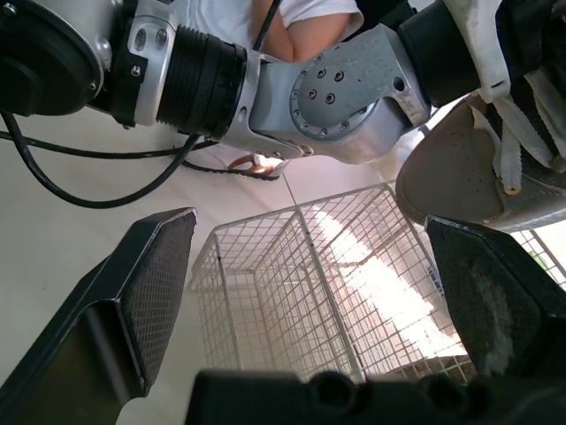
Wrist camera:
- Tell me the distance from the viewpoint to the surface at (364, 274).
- About 46.3 cm
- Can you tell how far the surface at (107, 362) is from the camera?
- About 6.2 cm
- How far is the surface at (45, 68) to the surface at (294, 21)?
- About 86.3 cm
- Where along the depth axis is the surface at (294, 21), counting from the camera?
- About 88.9 cm
